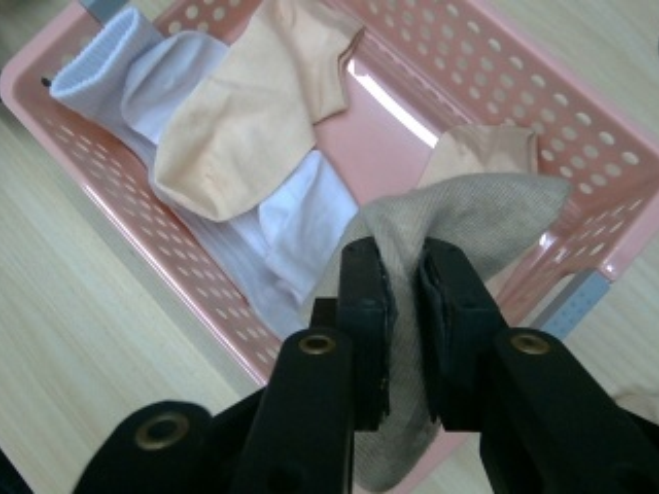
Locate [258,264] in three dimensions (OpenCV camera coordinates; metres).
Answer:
(-0.045, 0.011, 0.290)

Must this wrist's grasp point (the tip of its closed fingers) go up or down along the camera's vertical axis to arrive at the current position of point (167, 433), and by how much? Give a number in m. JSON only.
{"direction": "down", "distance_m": 0.018}

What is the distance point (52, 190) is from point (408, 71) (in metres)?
0.264

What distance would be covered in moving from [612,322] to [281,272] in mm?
205

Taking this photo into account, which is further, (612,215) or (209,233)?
(209,233)

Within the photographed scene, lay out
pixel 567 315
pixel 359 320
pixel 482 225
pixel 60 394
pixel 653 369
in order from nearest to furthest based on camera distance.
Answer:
pixel 359 320 < pixel 482 225 < pixel 567 315 < pixel 653 369 < pixel 60 394

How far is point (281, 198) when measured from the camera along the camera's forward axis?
28.4 centimetres

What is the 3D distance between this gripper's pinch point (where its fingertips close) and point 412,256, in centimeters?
1.0

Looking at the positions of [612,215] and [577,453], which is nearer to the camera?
[577,453]

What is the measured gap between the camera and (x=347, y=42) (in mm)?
306

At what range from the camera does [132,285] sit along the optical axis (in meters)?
0.308

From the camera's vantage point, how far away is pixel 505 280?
0.272 metres

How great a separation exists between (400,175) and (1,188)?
28.3 centimetres

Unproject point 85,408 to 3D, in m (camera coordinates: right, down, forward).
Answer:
(-0.157, 0.105, 0.299)

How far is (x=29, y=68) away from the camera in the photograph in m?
0.251

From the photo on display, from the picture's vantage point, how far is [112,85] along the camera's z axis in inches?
10.79

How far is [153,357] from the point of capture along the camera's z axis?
0.298 metres

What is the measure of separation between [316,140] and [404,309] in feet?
0.748

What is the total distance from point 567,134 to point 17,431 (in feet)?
1.262

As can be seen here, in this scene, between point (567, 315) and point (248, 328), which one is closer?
point (567, 315)

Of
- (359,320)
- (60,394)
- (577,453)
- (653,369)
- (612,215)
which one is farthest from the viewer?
(60,394)

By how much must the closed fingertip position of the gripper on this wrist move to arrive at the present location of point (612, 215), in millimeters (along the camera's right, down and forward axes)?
(134, -23, 115)

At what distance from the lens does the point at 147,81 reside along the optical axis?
0.286 metres

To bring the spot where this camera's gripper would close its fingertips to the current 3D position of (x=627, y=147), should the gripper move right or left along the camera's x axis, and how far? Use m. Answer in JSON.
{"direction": "right", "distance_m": 0.130}

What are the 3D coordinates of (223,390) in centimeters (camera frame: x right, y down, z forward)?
(-6.7, 9.1, 28.9)

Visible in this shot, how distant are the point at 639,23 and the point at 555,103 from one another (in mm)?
140

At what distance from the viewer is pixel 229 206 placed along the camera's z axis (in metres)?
0.280
